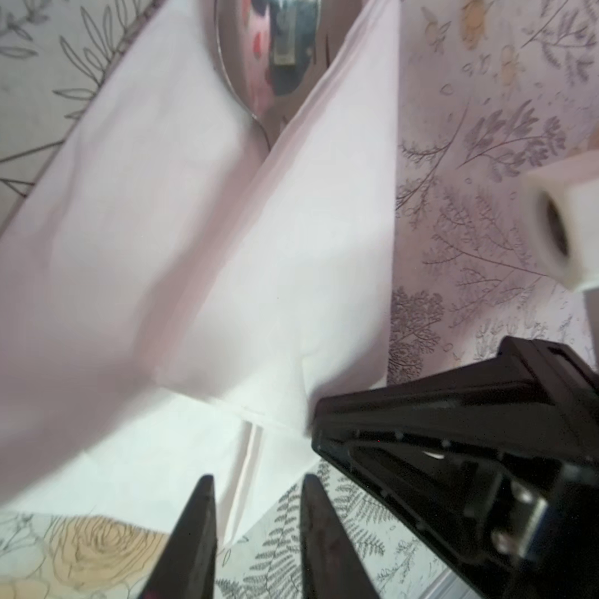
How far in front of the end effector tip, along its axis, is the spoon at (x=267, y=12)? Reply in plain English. Measured along the approach axis, the fingertips are short of the spoon at (x=267, y=12) by 6.6 centimeters.
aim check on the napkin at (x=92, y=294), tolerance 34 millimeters No
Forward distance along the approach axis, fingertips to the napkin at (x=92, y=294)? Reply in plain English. Measured along the approach axis, the fingertips are short of the napkin at (x=92, y=294) by 2.9 centimeters.
